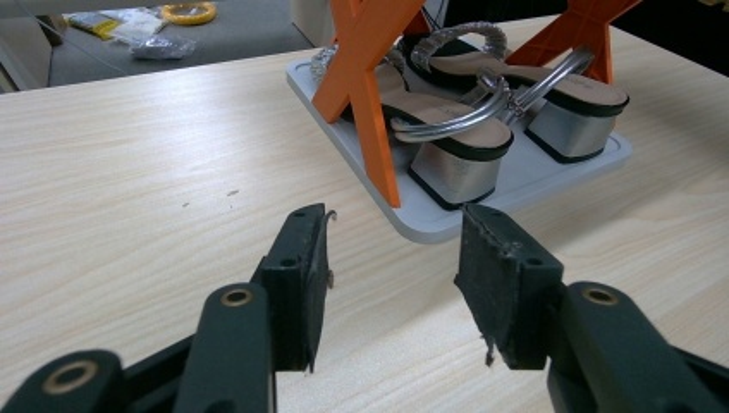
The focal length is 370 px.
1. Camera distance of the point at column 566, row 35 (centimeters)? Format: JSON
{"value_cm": 34.6}
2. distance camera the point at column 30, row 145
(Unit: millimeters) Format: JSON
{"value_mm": 296}
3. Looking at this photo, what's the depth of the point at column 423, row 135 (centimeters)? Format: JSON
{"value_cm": 20.9}
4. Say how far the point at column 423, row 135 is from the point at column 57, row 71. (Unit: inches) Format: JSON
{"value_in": 80.0}
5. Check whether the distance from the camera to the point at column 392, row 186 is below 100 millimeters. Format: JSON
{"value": false}
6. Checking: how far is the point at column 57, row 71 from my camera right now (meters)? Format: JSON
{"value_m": 1.611}
